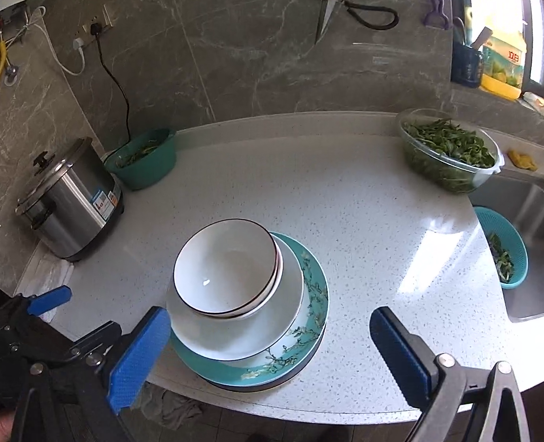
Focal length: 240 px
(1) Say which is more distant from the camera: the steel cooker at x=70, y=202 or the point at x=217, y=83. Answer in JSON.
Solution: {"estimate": "point at x=217, y=83"}
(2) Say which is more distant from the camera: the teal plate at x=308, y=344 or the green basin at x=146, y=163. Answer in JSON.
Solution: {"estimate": "green basin"}
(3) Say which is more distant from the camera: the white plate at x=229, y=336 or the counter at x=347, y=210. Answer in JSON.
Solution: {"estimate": "counter"}
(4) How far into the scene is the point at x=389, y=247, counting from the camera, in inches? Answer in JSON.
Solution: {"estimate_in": 12.5}
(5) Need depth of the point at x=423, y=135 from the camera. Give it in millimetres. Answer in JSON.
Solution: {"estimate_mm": 395}
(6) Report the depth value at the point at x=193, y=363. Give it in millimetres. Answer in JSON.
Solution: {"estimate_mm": 226}
